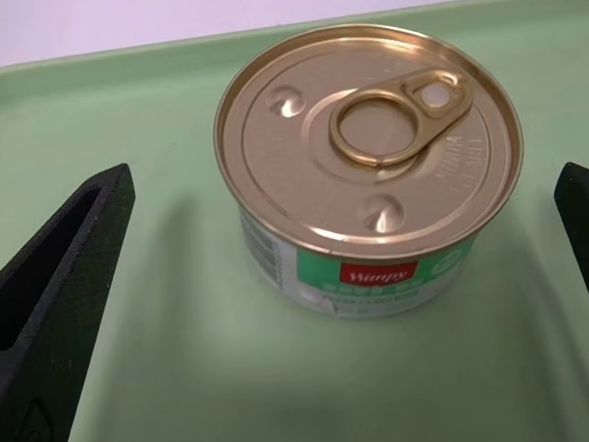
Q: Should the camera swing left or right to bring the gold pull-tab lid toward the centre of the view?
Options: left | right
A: right
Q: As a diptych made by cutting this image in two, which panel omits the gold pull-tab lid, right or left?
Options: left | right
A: left
